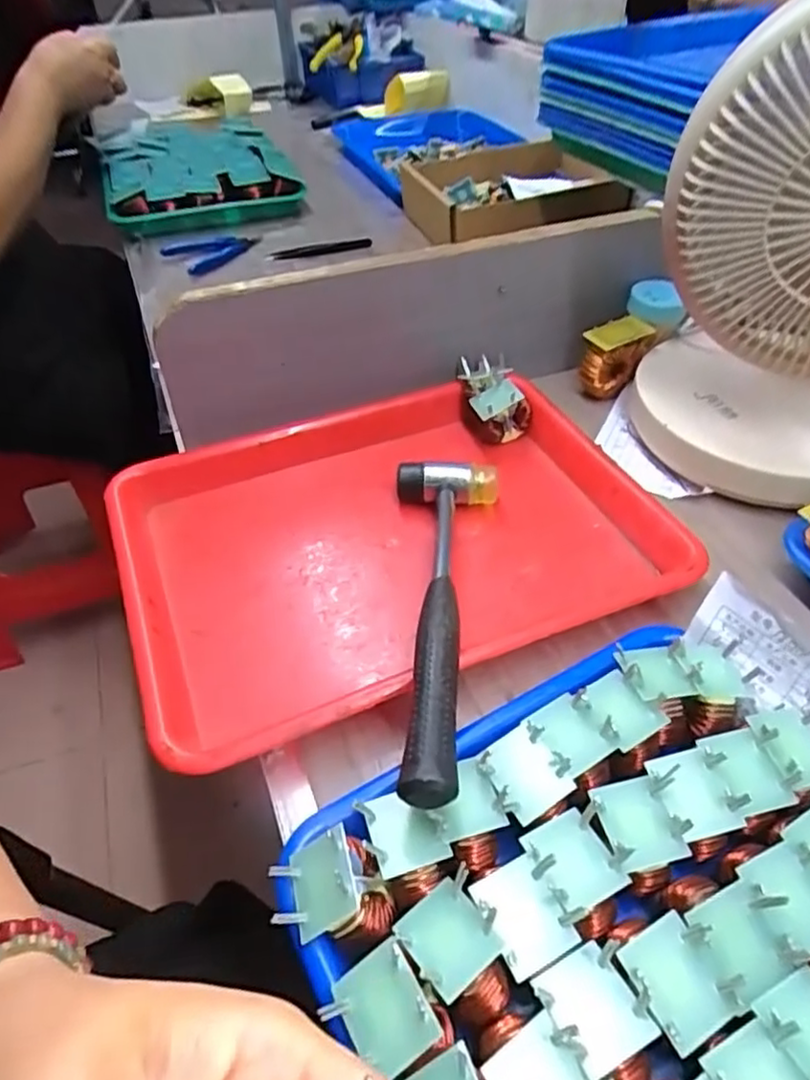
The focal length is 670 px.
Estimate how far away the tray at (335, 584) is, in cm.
44.9
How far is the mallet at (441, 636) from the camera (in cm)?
36.9
